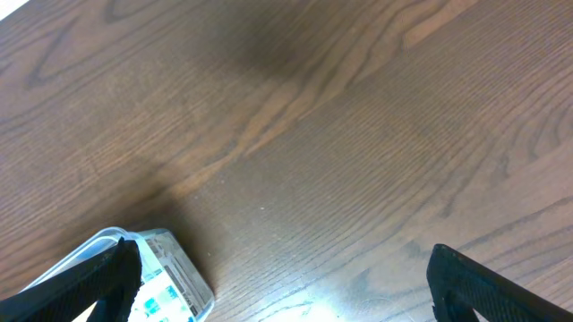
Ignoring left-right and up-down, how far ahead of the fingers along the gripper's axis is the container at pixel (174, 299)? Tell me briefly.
Approximately 12.3 cm.
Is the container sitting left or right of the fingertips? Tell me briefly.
I'm going with left.
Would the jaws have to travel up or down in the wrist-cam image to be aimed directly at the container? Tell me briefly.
I'd say down.
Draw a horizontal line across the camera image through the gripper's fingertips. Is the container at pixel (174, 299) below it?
Yes.
